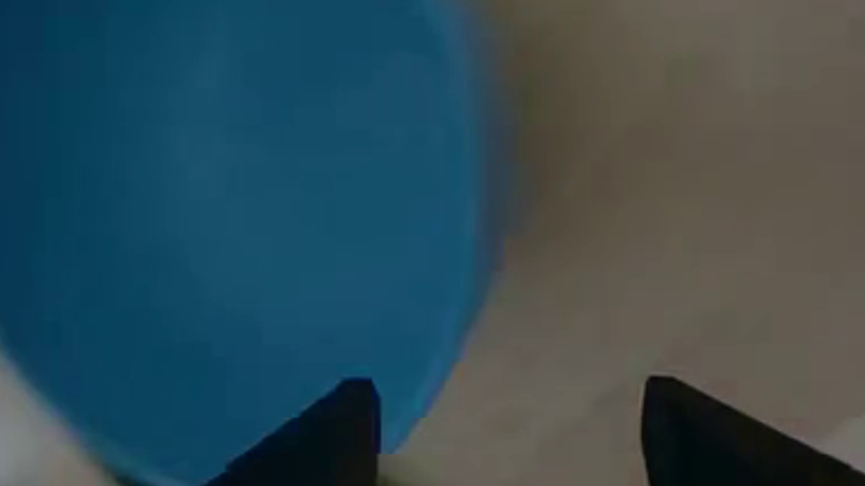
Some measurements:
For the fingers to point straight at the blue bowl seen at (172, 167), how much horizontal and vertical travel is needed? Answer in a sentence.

Translate 0.092 m left and 0.015 m up.

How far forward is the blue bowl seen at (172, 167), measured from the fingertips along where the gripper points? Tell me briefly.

The blue bowl seen at (172, 167): 0.119 m.

